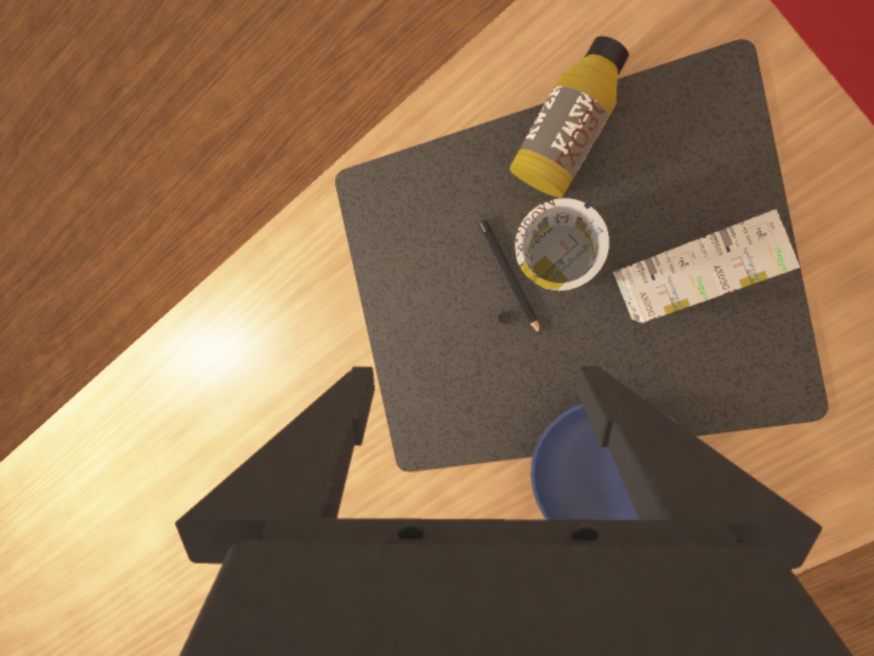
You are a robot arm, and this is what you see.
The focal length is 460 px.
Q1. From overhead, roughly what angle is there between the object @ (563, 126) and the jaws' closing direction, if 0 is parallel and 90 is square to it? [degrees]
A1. 60

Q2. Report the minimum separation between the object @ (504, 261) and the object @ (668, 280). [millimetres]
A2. 72

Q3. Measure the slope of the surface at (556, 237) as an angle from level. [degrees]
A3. 0

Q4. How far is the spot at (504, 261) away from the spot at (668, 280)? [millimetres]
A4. 131

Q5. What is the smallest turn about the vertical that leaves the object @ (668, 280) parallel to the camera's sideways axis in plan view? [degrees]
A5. 22

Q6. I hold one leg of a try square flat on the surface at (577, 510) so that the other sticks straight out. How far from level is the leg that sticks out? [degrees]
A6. 56

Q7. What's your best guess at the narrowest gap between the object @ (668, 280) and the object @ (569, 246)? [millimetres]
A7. 15

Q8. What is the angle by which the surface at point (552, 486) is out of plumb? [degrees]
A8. 50

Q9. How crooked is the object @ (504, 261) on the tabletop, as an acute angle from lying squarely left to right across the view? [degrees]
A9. 62

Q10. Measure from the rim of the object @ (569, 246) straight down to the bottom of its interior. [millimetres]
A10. 89

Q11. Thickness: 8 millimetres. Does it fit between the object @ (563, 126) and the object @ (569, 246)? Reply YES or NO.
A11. YES

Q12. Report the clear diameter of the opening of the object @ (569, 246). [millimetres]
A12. 51

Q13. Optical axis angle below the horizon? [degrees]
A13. 75

